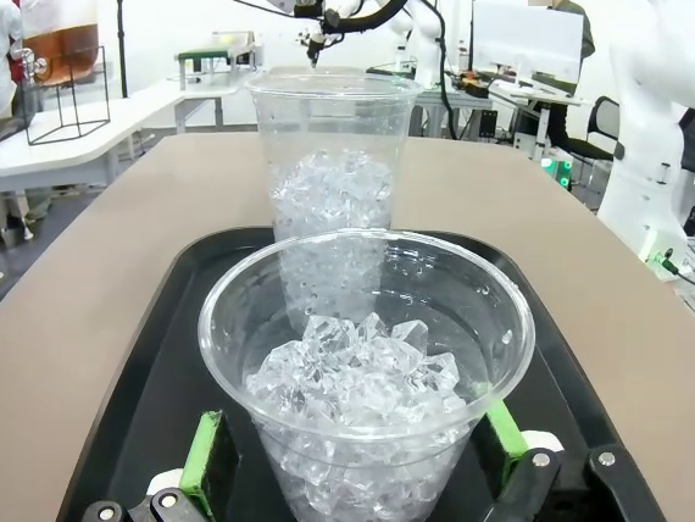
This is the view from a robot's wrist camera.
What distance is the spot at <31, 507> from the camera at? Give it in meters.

Around 0.147 meters.

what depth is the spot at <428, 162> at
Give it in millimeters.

Around 581 millimeters.

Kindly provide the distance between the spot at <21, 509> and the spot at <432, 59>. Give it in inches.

Around 87.8 inches.

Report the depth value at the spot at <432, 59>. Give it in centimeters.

Around 199.1 centimeters.

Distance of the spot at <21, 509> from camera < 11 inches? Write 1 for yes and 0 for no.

1

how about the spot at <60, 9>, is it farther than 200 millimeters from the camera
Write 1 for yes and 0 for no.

1

